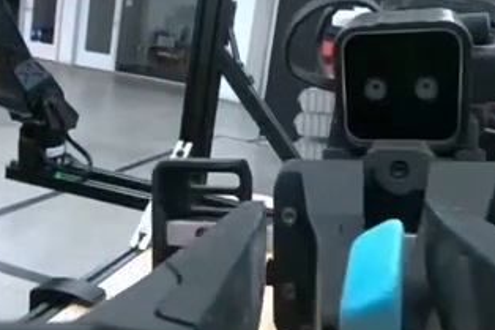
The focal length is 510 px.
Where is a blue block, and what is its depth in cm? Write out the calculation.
Position in the image: (374, 278)
Edge pixels: (341, 317), (401, 316)
Size in the image = sqrt((401 - 341)^2 + (317 - 316)^2) = 60 px
Actual size: about 1.1 cm
Distance = focal length * actual size / size in the image = 510 * 1.1 / 60 = 9.3 cm
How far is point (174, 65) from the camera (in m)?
4.904
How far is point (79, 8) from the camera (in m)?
4.900
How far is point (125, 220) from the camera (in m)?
2.674
